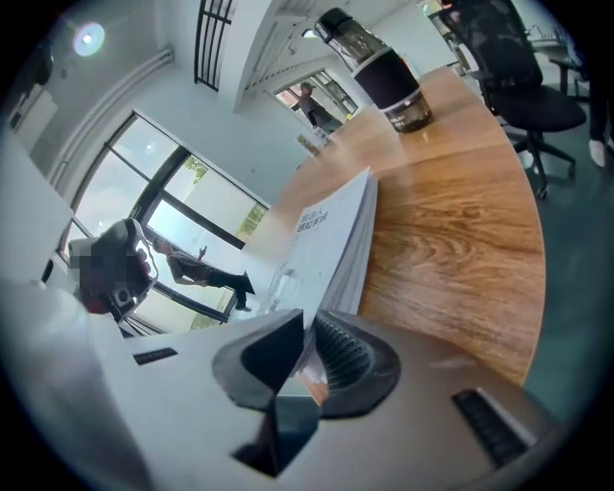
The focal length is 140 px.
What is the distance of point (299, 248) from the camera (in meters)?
0.250

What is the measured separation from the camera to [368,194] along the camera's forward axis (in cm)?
18.7

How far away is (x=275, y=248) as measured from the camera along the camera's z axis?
0.384 meters

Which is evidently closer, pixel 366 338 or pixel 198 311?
pixel 366 338

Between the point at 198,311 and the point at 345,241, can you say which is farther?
the point at 198,311

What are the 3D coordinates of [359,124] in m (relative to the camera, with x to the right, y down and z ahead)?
(0.208, -0.482, 0.492)

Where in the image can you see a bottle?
(384, 77)

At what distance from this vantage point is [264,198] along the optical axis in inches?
110.93

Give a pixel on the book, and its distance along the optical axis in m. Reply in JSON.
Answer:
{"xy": [331, 230], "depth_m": 0.195}

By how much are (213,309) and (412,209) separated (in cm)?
357.3

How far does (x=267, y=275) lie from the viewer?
328 millimetres

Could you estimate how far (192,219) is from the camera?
93.18 inches

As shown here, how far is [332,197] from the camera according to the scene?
0.853ft

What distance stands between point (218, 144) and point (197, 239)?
6.305 feet

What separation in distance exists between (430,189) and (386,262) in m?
0.098

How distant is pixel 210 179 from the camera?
8.217 feet

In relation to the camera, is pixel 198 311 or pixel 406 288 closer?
pixel 406 288

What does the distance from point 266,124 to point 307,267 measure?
146.28 inches

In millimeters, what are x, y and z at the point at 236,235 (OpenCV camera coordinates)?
(-1543, -81, 2862)
